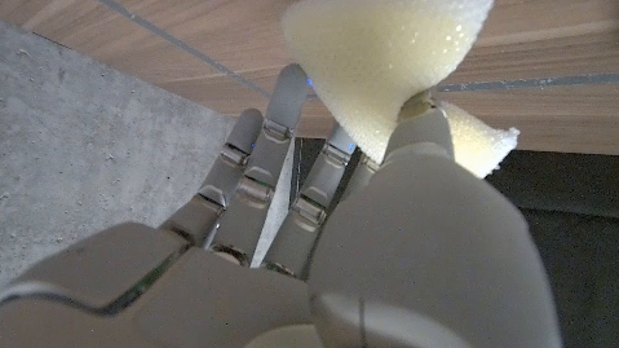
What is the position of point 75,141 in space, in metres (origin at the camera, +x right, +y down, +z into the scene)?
(-0.365, -0.046, 0.435)

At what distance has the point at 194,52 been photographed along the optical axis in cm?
35.6

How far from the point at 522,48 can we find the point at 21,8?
493 mm

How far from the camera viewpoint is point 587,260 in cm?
42.9

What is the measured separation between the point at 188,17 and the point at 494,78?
11.60 inches

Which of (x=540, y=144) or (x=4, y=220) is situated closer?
(x=4, y=220)

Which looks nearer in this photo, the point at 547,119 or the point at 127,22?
the point at 127,22

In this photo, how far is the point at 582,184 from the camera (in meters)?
0.45

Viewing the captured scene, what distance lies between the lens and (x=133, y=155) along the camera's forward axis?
510 millimetres

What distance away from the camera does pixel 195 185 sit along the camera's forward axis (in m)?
0.62

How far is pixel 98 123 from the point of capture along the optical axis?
46.0cm

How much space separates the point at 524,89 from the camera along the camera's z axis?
301mm

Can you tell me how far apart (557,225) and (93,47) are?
28.26 inches

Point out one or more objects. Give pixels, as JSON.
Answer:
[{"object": "sponge", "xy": [388, 53]}]

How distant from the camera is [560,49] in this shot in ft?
0.76

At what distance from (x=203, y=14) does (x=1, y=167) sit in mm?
356

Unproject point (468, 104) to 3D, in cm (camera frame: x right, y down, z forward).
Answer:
(18.9, -7.5, 36.2)

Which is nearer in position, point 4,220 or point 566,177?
point 4,220
